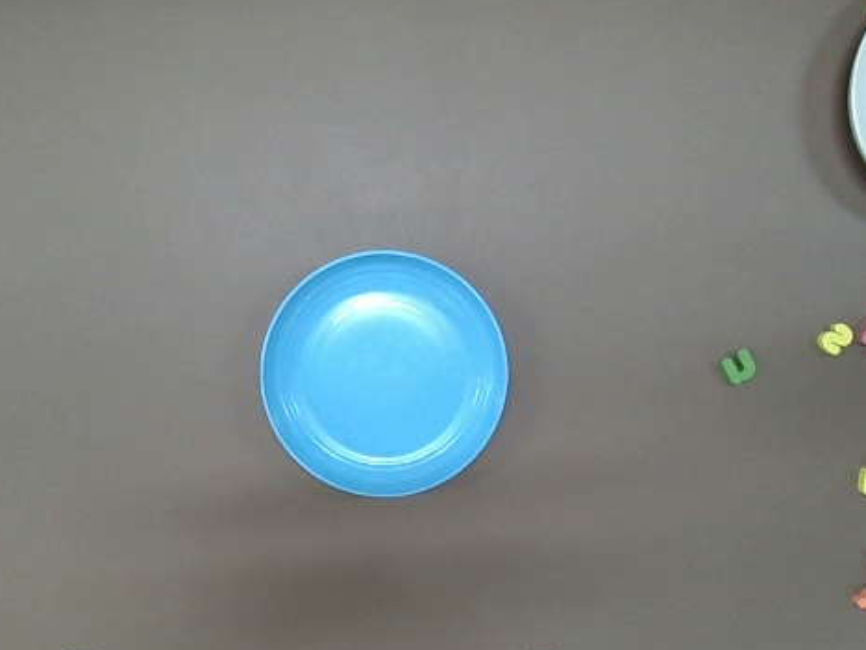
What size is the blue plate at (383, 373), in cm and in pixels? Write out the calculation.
Real size ≈ 19.7 cm
Opposite edges: (261, 373), (507, 373)
Size in the image = 507 − 261 = 246 px
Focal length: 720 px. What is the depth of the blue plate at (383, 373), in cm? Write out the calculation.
Distance from the camera = focal length × real size ÷ size in the image = 720 × 19.7 ÷ 246 = 57.7 cm
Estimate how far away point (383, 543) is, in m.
0.615
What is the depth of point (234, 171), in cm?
58.0
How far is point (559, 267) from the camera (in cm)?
58.4
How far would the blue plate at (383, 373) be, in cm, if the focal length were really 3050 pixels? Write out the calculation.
Distance from the camera = focal length × real size ÷ size in the image = 3050 × 19.7 ÷ 246 = 244.2 cm
